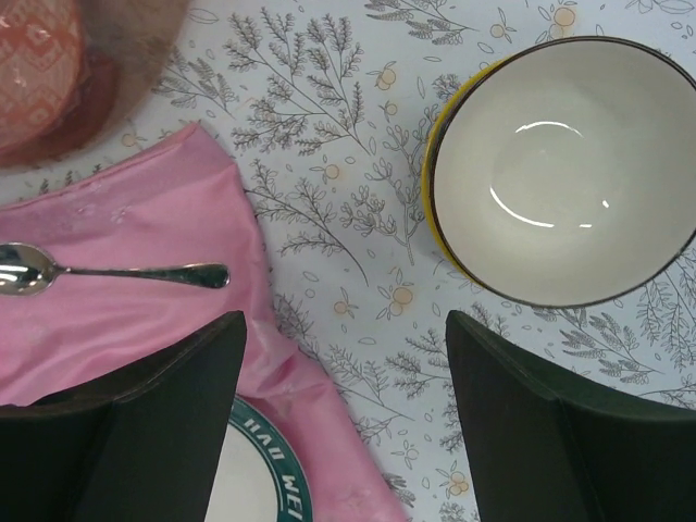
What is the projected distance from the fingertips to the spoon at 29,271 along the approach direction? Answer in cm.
~9.2 cm.
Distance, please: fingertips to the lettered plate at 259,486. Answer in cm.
~20.4 cm.
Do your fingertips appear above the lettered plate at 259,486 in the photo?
Yes.
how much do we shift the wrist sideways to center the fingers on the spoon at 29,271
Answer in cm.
20.6 cm left.
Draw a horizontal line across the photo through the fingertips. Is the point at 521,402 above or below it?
Below.
